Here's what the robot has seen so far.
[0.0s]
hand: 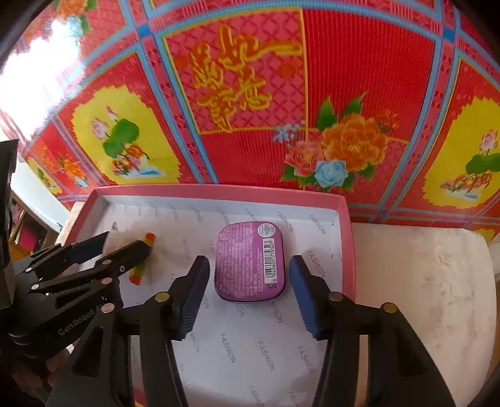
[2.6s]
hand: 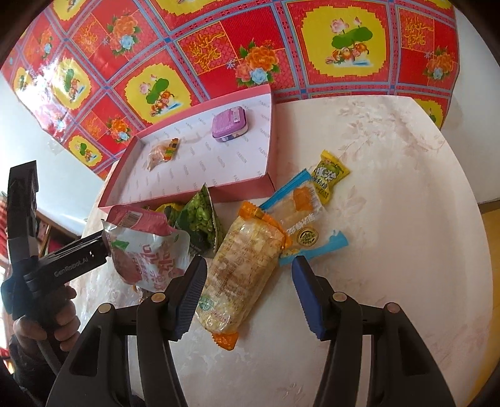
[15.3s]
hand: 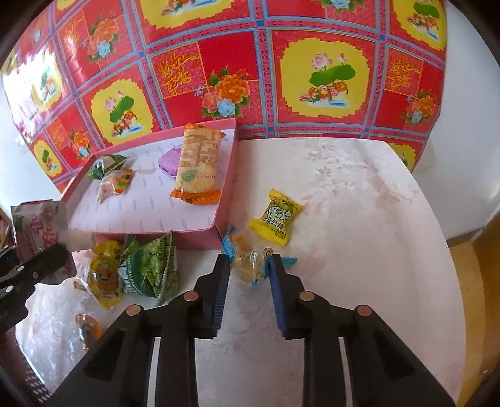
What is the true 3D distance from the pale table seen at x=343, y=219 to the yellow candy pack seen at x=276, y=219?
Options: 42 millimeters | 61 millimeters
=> 61 millimeters
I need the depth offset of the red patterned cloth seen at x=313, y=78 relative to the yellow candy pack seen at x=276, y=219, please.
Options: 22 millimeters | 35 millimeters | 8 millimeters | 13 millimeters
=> 35 millimeters
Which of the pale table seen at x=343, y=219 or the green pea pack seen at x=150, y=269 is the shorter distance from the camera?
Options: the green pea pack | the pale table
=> the green pea pack
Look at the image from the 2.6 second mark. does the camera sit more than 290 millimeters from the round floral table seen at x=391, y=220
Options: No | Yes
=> No
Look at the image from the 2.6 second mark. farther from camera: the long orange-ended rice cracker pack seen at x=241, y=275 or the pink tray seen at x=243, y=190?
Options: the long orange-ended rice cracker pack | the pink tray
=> the pink tray
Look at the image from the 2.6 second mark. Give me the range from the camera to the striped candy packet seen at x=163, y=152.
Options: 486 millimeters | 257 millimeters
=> 257 millimeters
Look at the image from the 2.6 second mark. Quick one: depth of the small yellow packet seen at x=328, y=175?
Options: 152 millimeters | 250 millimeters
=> 152 millimeters
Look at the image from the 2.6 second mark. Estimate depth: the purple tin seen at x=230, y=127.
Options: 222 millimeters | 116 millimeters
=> 222 millimeters
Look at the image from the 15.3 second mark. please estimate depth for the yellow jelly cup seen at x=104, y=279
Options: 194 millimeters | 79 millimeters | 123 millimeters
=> 123 millimeters
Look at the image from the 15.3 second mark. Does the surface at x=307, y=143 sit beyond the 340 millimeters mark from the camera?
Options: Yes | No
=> No
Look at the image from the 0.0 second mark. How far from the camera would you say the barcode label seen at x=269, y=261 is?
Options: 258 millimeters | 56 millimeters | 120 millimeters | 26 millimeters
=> 120 millimeters
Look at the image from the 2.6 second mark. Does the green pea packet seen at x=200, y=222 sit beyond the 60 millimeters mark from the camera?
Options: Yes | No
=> Yes
